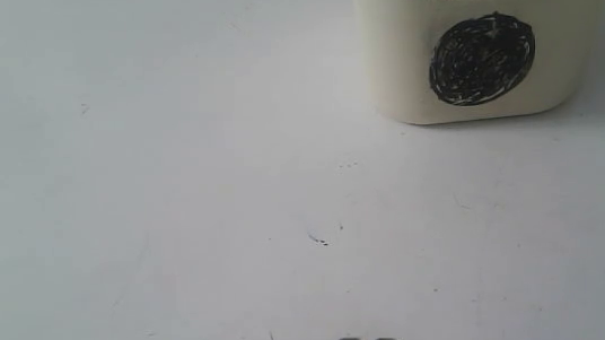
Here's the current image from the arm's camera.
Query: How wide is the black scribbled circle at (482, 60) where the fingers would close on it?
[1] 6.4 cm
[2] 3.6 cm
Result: 1
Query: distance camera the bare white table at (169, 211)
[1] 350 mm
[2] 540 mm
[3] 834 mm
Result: 1
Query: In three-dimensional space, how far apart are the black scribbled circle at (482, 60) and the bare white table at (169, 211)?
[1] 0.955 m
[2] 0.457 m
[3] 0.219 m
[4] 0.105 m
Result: 3
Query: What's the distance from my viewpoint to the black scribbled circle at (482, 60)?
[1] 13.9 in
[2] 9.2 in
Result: 1
